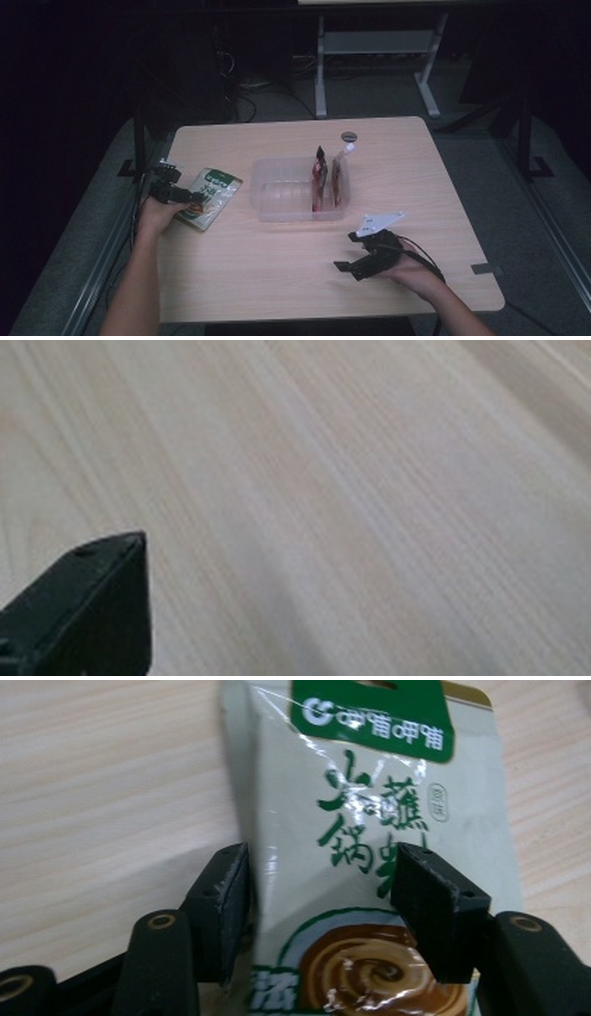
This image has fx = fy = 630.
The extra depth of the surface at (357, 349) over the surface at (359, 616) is 43 millimeters.
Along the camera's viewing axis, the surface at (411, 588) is 142 millimeters out.
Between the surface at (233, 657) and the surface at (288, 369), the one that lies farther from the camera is the surface at (288, 369).
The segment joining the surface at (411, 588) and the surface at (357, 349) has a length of 77 millimeters.
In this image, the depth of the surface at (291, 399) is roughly 176 millimeters.
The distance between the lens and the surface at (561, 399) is 164 millimeters.
